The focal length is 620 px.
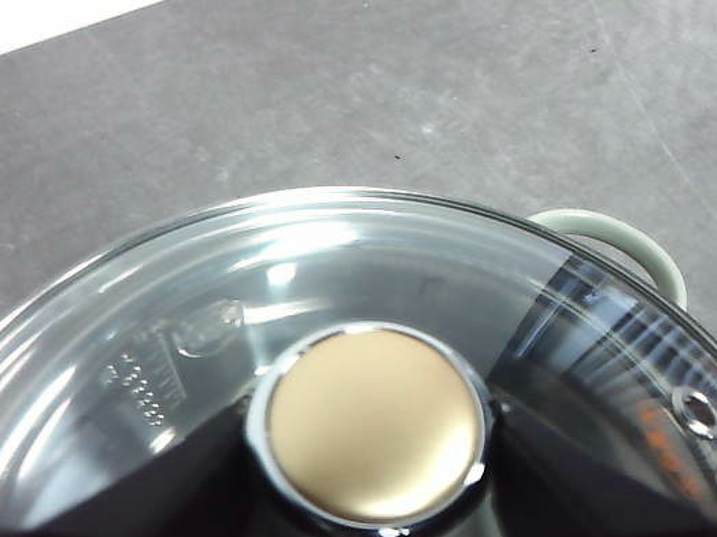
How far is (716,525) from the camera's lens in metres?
0.066

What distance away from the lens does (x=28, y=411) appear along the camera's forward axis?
0.519 feet

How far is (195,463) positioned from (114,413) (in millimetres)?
83

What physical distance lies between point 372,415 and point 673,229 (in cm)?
36.5

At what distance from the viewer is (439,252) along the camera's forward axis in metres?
0.191

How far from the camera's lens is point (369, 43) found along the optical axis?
53.4 centimetres

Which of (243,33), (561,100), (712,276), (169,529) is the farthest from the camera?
(243,33)

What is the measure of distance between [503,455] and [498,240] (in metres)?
0.090

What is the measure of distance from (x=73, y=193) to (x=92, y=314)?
0.914 ft

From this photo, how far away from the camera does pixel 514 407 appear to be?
119mm

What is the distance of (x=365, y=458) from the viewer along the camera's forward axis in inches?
3.99

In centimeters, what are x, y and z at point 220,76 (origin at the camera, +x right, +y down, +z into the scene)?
(-11.0, -15.3, 50.2)

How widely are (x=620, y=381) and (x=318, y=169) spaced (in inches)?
11.97

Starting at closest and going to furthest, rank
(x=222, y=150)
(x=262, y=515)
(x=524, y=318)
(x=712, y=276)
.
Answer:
(x=262, y=515) → (x=524, y=318) → (x=712, y=276) → (x=222, y=150)

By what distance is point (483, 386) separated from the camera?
114 millimetres

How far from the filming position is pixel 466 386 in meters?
0.110

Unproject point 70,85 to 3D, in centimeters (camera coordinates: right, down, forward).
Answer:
(-22.3, -14.2, 49.4)

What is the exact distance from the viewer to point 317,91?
492 millimetres

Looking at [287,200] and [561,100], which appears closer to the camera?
[287,200]

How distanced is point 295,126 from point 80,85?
0.175 metres

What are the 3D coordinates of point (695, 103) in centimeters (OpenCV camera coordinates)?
(26.4, -12.9, 48.7)

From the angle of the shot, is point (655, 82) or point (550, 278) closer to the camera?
point (550, 278)

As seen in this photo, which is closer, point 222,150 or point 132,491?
point 132,491
